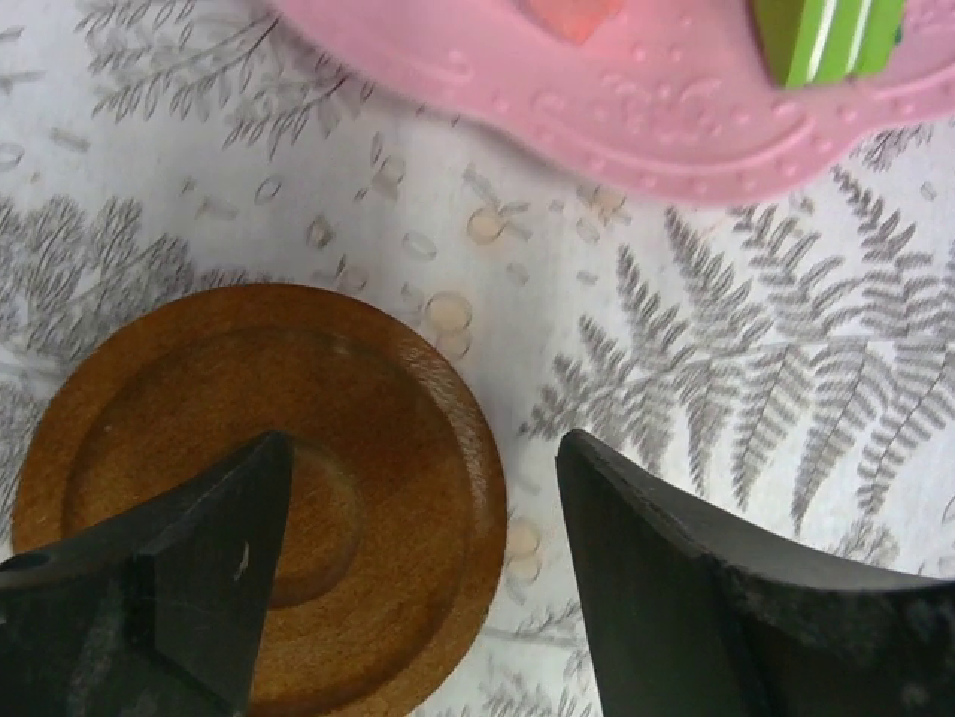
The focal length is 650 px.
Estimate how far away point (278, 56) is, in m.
0.154
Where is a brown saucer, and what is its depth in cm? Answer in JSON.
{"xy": [251, 359], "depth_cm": 14.2}
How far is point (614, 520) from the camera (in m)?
0.103
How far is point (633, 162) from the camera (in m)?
0.148
